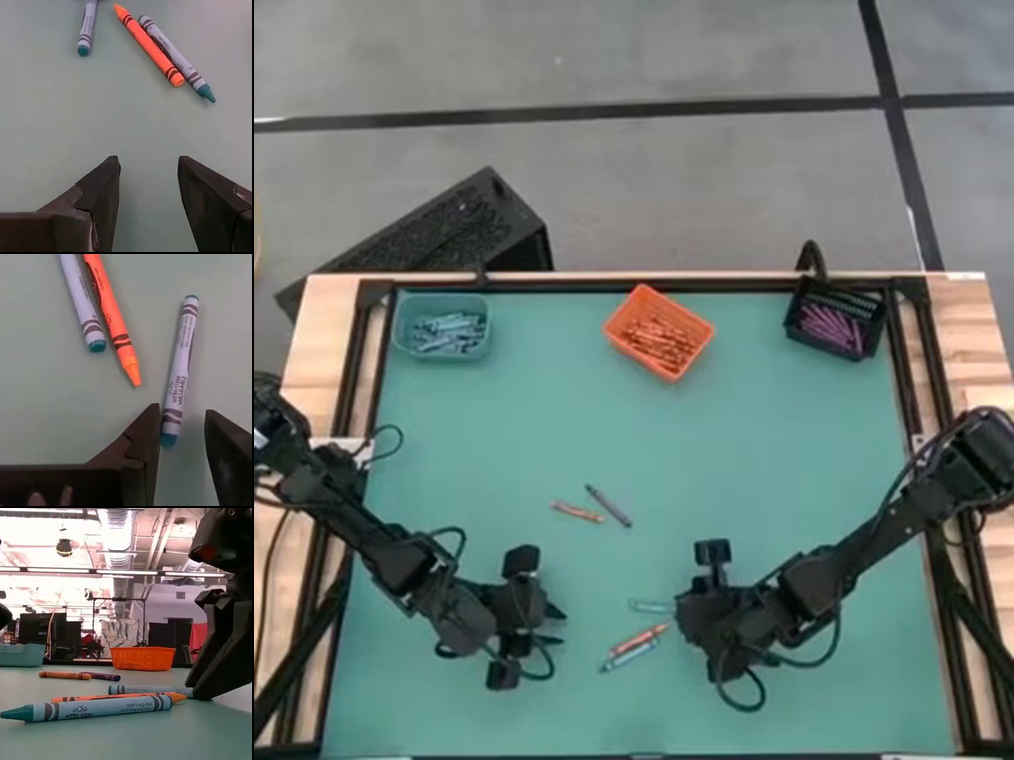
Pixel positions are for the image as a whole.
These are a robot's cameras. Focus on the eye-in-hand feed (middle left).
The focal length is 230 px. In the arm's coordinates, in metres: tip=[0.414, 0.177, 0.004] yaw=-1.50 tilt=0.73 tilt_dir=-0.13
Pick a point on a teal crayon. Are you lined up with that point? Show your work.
Teal crayon: pixel (180, 359)
Spot straight below the gripper: (182, 420)
Offset right in the image ≈ -0.002 m
Offset up in the image ≈ 0.030 m
Image right, in the arm's axes = (cos(yaw), sin(yaw)) = (cos(-1.50), sin(-1.50)) = (0.071, -0.997)
Image up, in the arm's axes = (-sin(yaw), cos(yaw)) = (0.997, 0.071)
Move = offset right * image right + offset up * image up = -0.002 * (0.071, -0.997) + 0.030 * (0.997, 0.071) = (0.030, 0.004) m
Goal = tip + move = (0.414, 0.177) + (0.030, 0.004) = (0.444, 0.181) m
Length of the move = sqrt(0.030^2 + 0.004^2) = 0.030 m
Lined up (within 0.02 m)? 0.030 >= 0.02, so no
